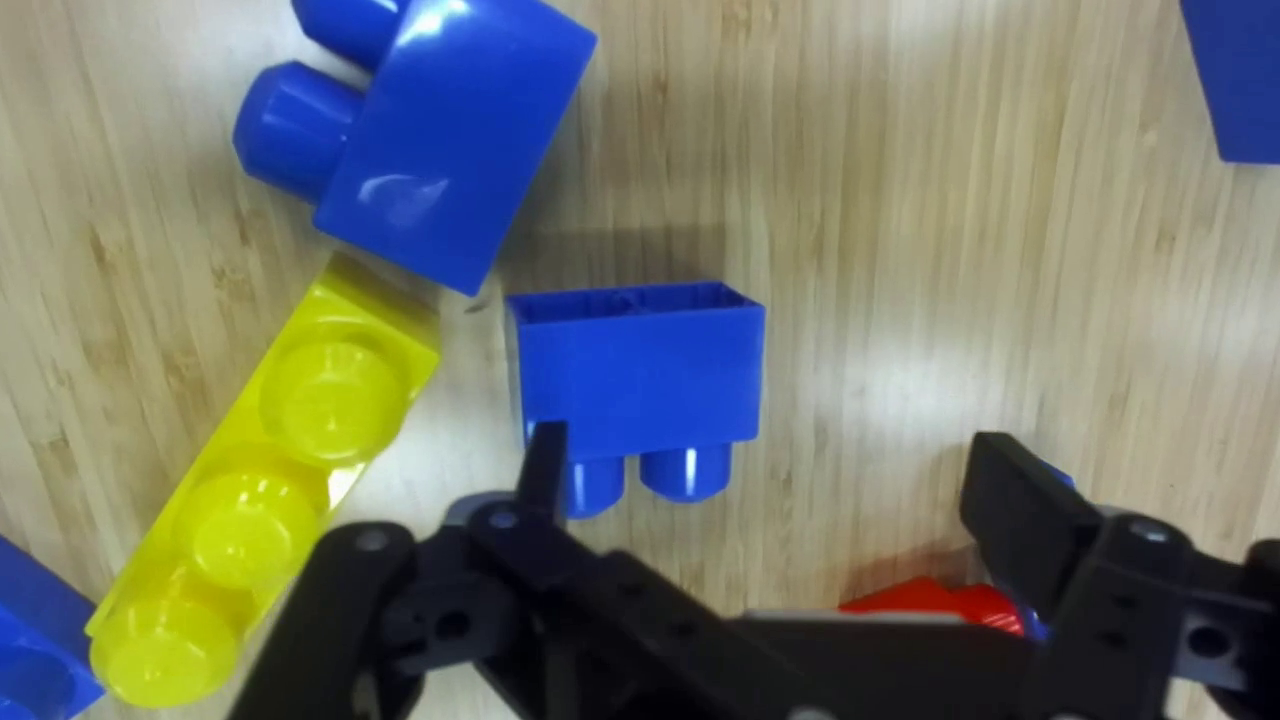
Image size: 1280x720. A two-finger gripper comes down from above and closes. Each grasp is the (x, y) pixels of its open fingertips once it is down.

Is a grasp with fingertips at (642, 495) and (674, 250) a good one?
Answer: Yes

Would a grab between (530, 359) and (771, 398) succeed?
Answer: No

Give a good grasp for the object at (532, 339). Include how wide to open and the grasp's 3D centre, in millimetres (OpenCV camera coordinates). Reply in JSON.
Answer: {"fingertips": [[611, 230], [615, 515]], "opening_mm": 85, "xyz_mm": [-7, 5, 205]}

